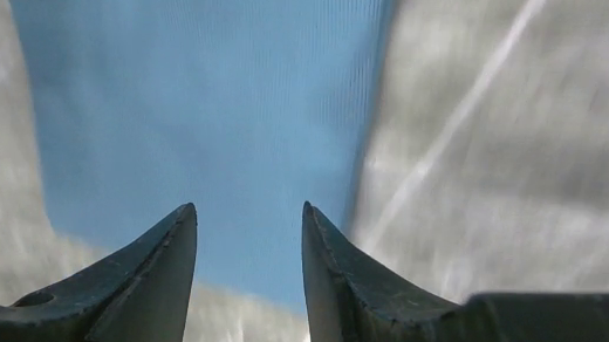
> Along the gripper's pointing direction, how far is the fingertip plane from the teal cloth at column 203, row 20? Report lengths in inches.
4.4 in.
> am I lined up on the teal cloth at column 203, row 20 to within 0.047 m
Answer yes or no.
Yes.
